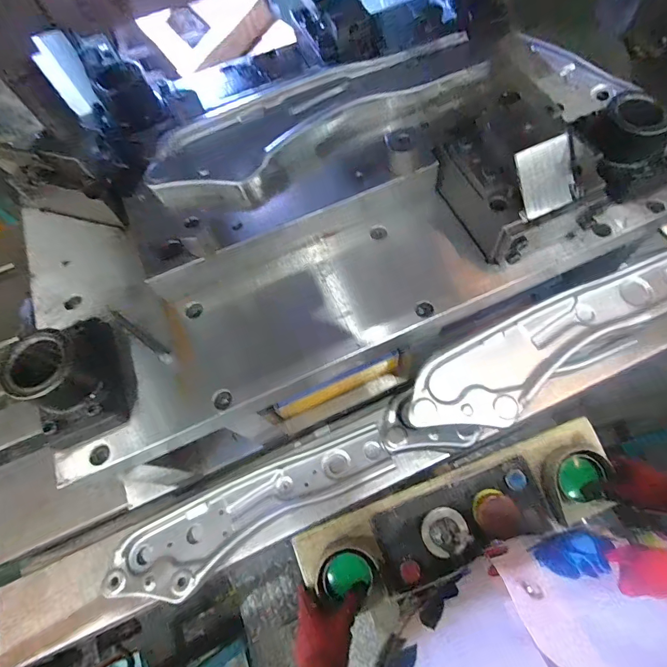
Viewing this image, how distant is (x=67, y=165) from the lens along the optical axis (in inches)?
19.21

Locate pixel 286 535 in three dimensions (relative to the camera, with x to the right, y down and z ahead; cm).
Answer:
(-6.7, 29.6, 57.3)

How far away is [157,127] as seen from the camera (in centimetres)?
52.5

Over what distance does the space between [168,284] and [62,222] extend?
219 millimetres

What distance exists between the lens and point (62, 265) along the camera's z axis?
1.744 feet

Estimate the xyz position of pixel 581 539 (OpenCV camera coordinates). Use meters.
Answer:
(0.176, 0.147, 0.264)

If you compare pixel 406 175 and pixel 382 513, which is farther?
pixel 382 513

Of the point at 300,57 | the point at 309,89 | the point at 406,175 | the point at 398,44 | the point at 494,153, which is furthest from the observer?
the point at 300,57

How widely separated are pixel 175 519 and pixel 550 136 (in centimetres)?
69.2

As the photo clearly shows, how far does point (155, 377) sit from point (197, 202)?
0.211m

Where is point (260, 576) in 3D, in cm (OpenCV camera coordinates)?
(-23.2, 79.1, 127.4)

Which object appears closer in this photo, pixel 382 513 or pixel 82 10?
pixel 82 10

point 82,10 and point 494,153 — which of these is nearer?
point 82,10

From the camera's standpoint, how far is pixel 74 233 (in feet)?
1.813

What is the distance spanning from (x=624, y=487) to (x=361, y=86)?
2.167 feet

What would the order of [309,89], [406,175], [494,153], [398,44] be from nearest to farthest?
1. [494,153]
2. [406,175]
3. [309,89]
4. [398,44]

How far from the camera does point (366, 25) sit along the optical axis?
55.3cm

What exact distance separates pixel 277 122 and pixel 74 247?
1.025 feet

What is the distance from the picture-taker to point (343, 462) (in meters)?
0.594

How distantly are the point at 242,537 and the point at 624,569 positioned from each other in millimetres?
481

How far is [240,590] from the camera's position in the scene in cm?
125.3

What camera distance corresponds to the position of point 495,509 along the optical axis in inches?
21.36

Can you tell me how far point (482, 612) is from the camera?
0.818 feet
